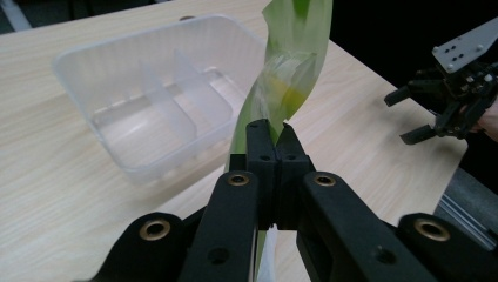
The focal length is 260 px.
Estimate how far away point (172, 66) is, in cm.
37.0
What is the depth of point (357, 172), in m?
0.37
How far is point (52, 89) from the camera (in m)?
0.34
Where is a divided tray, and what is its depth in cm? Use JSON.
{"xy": [146, 100], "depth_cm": 36.4}
